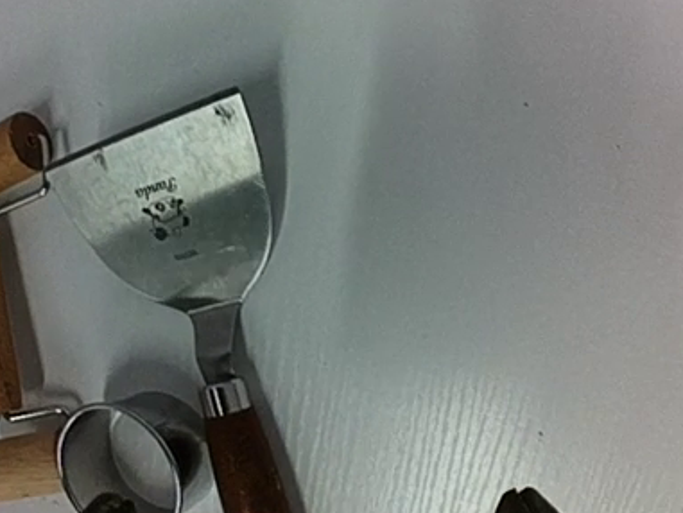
Give the 3D distance separating pixel (25, 15) and pixel (422, 131). Give it in cm. Digits only. -> 21
the depth at the steel scraper at (174, 219)? Give it in cm. Digits only. -> 23
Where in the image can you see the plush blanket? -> plush blanket not found
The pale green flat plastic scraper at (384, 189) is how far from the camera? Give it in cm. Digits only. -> not found
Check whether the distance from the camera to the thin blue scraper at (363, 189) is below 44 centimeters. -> no thin blue scraper visible
Compute the norm of the vector from pixel (9, 43) to pixel (436, 130). Give it in cm. Digits only. -> 22
